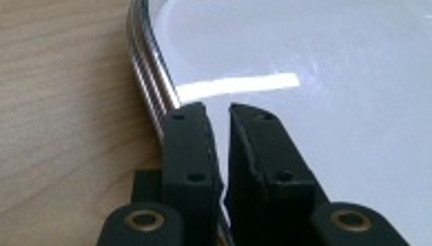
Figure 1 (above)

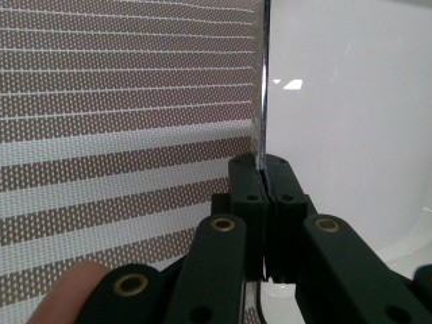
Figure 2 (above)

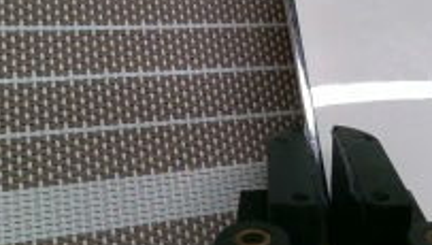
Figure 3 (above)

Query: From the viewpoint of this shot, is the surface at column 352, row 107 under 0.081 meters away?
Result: no
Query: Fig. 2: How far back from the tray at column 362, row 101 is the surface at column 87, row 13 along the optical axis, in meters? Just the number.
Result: 0.038
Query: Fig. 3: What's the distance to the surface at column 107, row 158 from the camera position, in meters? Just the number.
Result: 0.110
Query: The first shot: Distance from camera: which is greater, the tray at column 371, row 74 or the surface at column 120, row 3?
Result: tray at column 371, row 74
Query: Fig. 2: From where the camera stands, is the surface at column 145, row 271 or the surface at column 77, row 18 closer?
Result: surface at column 145, row 271
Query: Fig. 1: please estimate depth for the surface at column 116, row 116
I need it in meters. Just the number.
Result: 0.141
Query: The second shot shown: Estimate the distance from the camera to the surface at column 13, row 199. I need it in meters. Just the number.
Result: 0.130
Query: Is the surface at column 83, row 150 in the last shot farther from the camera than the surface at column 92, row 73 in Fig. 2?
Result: no
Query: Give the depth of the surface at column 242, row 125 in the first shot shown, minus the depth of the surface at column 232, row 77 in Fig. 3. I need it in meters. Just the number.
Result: -0.027
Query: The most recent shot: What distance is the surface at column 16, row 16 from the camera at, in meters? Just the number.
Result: 0.117
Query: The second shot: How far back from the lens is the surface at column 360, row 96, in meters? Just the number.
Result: 0.135
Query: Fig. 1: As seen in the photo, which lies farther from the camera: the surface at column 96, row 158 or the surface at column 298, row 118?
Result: surface at column 298, row 118
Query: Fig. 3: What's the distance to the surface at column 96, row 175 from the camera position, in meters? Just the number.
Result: 0.109
